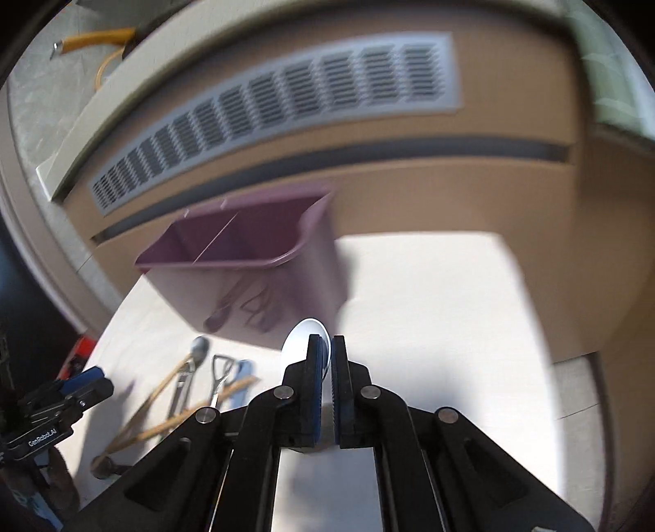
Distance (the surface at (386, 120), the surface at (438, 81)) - 66 millimeters.
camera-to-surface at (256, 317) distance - 169 millimeters.
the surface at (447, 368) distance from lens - 160 millimeters.
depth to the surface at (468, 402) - 136 millimeters.
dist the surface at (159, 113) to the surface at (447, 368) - 398 millimeters.
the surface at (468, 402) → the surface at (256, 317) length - 159 millimeters.
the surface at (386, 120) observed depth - 195 millimeters.
